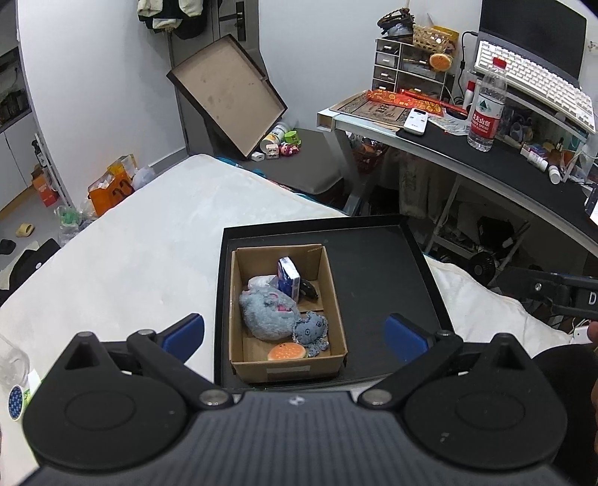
[request] Work out how far the burger toy at pixel [288, 351] is from the camera's viewpoint. [mm] Format: JSON
[reply] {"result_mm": 398}
[request] For this image, is the white wad at pixel [260, 281] less than 200 millimetres away from the camera? Format: JSON
[reply] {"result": false}
[request] Checking: how far is the black tray at pixel [381, 269] from the grey plush at pixel [267, 316] (mm)? Format: JSON
[reply] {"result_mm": 275}
[request] How far does the camera sit from the large open box lid at pixel [228, 94] (mm)? Format: JSON
[reply] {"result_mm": 871}
[request] need distance pixel [262, 24] to the burger toy at pixel [288, 351]
[mm] Format: JSON
[reply] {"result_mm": 1280}
[request] i need the depth for the white bedcover at pixel [142, 243]
[mm] Format: JSON
[reply] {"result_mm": 623}
[request] Guess how far the black tray at pixel [381, 269] is from the lens. [mm] Format: JSON
[reply] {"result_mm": 562}
[request] From the camera's point of view, is pixel [262, 24] more than 1500 millimetres away? Format: JSON
[reply] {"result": false}
